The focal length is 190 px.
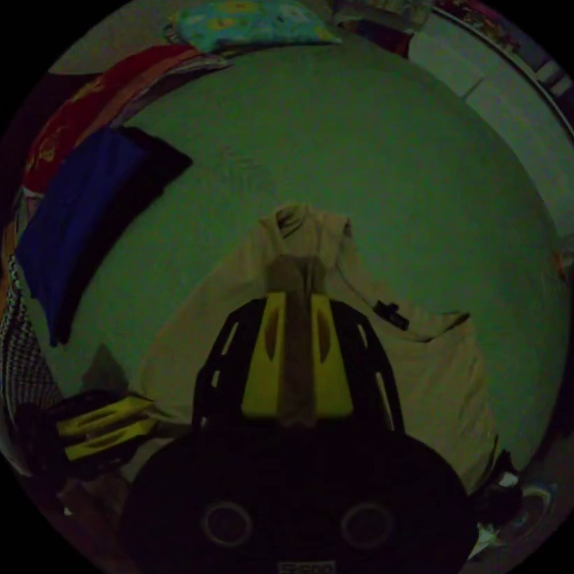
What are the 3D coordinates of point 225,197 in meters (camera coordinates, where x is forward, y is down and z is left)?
(0.198, -0.098, 0.069)

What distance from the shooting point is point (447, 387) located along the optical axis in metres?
0.162

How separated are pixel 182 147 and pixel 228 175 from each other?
106 mm

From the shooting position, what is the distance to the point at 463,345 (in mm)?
173

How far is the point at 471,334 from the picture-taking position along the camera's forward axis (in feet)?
0.579

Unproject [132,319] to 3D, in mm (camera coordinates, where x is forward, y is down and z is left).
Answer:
(167, 30, 164)

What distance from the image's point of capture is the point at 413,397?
6.28 inches

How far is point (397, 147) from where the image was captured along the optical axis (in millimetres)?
231

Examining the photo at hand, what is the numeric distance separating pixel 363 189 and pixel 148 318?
0.906 ft

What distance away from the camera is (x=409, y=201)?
0.209 meters

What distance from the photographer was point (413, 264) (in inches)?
7.58

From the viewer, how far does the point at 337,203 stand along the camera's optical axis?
0.201m

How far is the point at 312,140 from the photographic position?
0.221 meters

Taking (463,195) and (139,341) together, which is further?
(463,195)

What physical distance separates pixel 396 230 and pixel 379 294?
0.084 metres

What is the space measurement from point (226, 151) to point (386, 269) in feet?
0.792

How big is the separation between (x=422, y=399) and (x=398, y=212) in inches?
8.77

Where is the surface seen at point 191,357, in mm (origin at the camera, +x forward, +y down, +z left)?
(162, 64, 90)

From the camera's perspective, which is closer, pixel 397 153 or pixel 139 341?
pixel 139 341

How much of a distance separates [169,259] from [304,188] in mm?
163
